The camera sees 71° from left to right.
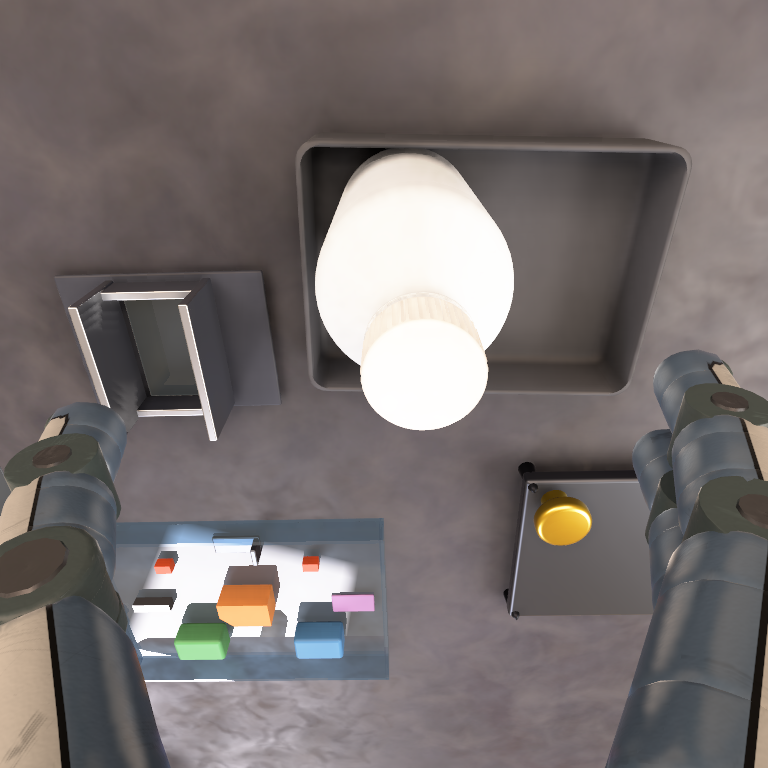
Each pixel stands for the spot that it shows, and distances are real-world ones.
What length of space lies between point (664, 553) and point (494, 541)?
1.114ft

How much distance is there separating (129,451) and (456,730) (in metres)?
0.43

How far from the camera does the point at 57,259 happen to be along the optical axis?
30.8cm

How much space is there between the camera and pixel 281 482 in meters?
0.39

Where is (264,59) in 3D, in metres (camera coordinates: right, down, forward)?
(-0.057, -0.156, 0.258)

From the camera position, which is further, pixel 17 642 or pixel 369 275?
pixel 369 275

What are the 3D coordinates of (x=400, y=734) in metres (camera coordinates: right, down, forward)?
(0.017, 0.360, 0.553)

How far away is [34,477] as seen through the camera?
0.09 m

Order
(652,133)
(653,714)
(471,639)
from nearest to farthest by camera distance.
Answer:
(653,714), (652,133), (471,639)

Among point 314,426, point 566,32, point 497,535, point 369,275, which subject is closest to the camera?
point 369,275

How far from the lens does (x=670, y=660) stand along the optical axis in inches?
2.08

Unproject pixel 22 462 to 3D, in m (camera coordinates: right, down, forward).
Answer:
(-0.065, 0.014, 0.097)

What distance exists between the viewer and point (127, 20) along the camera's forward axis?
251 millimetres

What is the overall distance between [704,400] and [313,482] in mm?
322

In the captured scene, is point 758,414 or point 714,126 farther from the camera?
point 714,126

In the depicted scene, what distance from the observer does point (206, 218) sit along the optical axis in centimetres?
29.6

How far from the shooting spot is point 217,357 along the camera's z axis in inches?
12.38

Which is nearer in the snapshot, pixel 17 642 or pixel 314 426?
pixel 17 642

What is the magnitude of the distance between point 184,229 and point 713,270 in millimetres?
300

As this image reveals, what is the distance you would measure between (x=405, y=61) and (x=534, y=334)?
16.3 cm

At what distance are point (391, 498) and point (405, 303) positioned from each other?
0.28 metres

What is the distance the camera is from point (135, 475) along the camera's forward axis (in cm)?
38.6

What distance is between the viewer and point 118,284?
0.999 feet
